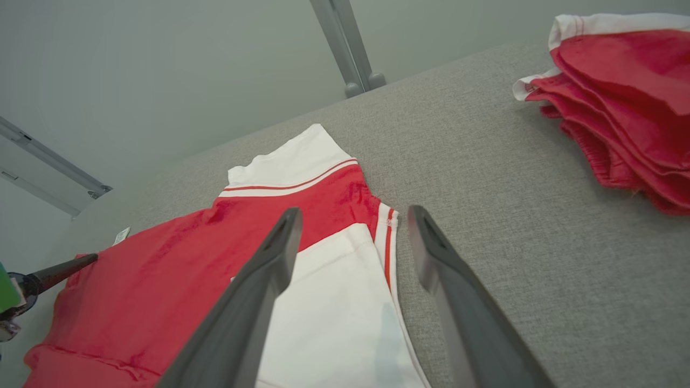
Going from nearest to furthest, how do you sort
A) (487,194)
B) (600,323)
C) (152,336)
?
1. (600,323)
2. (487,194)
3. (152,336)

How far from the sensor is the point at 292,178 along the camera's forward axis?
291mm

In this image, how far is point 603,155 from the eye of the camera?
0.167 m

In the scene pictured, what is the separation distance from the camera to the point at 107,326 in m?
0.263

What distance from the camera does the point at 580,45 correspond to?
18.9 centimetres

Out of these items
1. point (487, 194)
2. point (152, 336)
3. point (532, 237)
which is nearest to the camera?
point (532, 237)

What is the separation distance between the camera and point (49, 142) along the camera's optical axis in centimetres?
79.9

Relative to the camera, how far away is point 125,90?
26.67 inches

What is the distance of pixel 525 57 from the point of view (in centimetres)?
29.8

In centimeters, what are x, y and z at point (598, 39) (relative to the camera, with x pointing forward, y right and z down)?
(18.6, 18.8, -11.3)

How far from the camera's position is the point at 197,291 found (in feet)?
0.792

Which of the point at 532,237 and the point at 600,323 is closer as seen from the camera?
the point at 600,323

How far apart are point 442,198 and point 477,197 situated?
0.085 feet

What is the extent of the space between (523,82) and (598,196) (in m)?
0.104

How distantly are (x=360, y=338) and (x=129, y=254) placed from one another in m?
0.325

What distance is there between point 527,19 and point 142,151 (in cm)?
111.9

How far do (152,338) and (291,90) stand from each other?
610mm

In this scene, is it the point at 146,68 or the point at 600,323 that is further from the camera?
the point at 146,68

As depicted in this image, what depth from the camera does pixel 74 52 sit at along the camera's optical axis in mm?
595

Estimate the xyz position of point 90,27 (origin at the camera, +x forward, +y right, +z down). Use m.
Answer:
(0.559, -0.573, -0.370)

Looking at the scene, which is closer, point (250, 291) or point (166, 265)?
point (250, 291)

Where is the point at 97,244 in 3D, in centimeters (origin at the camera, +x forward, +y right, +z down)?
(38.7, -37.7, 8.0)

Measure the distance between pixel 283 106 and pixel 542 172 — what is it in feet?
2.155
